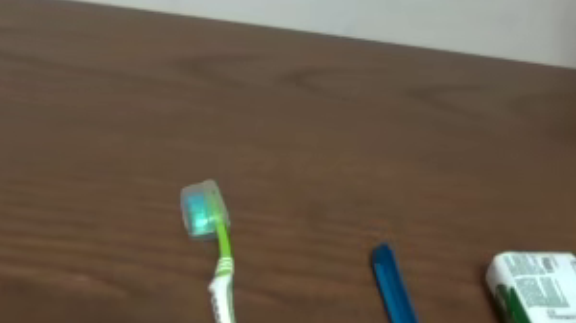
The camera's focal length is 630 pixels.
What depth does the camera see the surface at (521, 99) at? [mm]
558 millimetres.
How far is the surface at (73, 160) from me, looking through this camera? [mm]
Looks like 398 millimetres.
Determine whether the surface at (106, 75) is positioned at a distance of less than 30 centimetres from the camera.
No
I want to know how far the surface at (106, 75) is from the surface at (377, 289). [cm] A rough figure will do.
About 27 centimetres.
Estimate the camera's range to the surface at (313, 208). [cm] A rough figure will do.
Depth: 39 centimetres.
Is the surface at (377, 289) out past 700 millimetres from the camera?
No
